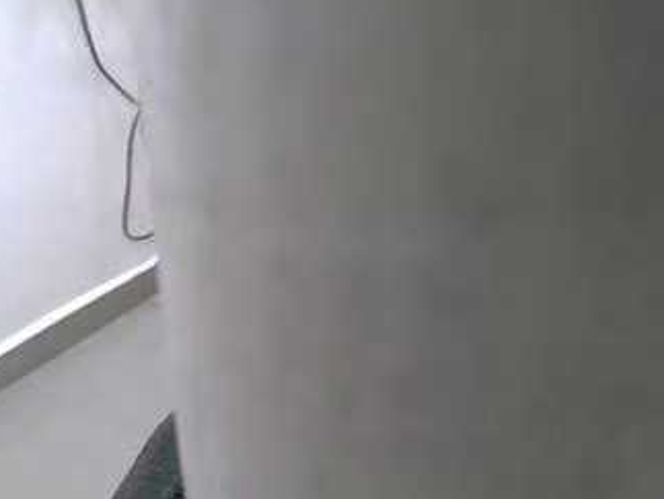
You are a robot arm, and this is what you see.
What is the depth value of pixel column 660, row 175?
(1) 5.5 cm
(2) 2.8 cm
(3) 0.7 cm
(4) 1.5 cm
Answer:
1
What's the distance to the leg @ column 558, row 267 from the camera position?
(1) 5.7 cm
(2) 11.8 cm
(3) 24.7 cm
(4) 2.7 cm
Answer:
1
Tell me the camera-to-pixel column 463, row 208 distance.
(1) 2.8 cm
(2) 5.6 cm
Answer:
2
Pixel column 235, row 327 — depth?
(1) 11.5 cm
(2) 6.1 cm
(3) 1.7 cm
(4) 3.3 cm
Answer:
2
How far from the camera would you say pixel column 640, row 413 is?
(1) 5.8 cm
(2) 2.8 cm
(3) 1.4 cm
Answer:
1
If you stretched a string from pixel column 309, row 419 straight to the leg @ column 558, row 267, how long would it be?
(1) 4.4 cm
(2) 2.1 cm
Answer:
2
